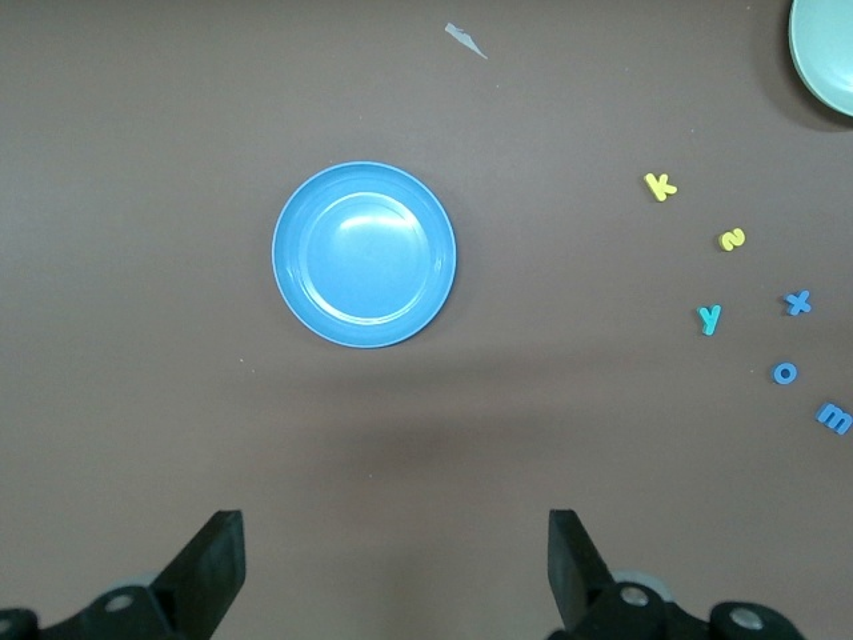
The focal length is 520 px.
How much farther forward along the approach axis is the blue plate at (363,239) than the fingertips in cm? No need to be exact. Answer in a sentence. Projected onto the approach axis, the distance from the fingertips to the blue plate at (363,239) comes to 42 cm.
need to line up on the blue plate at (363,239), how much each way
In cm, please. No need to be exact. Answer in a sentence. To line the gripper up with the blue plate at (363,239), it should move 6 cm left and 12 cm up.
